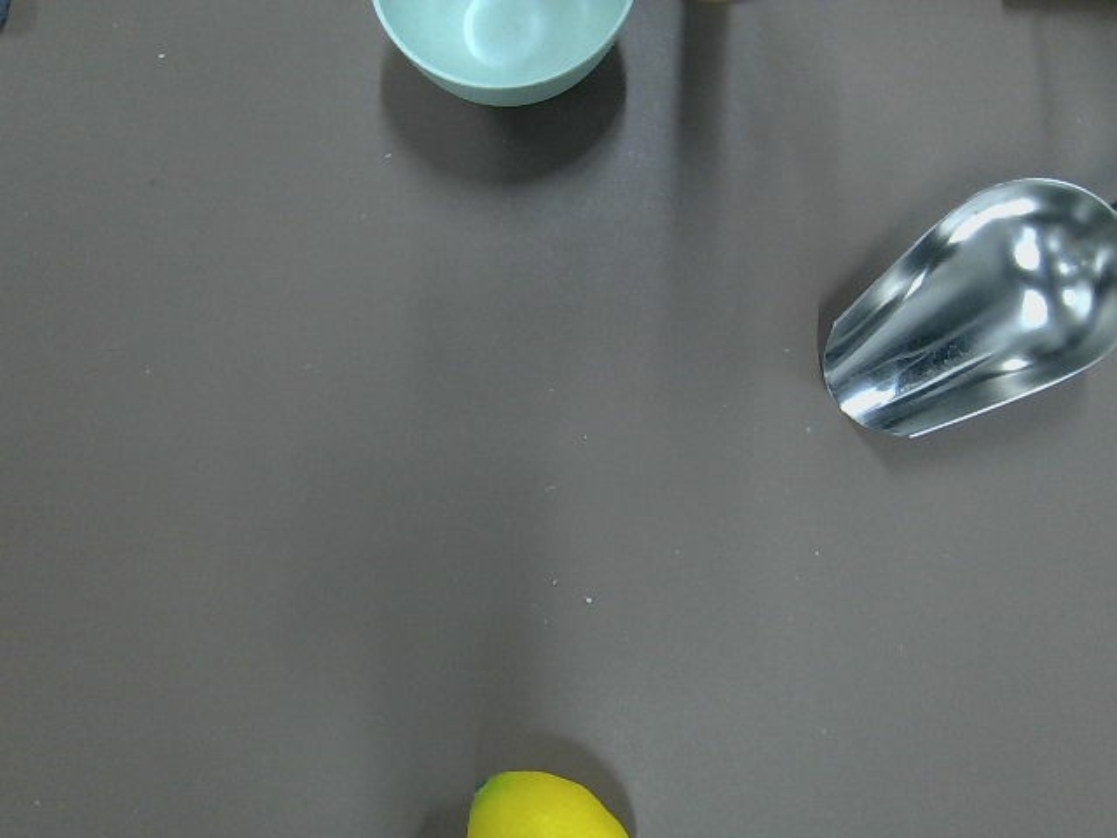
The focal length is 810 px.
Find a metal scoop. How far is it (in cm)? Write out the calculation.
Pixel: (969, 313)
Edges: (939, 220), (1014, 400)
Span in pixels = sqrt((1014 - 939)**2 + (400 - 220)**2) = 195 px
Real span ~ 9.5 cm
Distance = focal length * real span / span in pixels = 810 * 9.5 / 195 = 39.5 cm
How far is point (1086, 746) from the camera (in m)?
0.40
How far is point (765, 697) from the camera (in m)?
0.40
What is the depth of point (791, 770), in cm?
39.8
